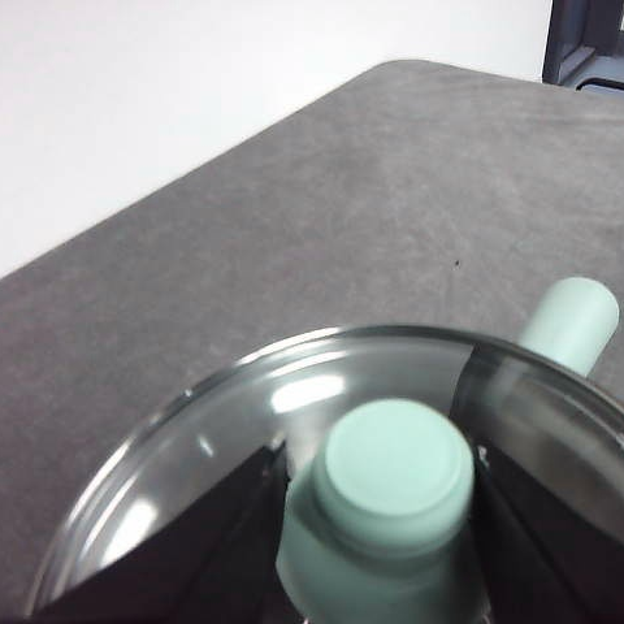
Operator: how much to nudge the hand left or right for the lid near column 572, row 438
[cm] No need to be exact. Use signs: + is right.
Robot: 6
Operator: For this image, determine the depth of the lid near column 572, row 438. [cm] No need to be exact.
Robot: 17
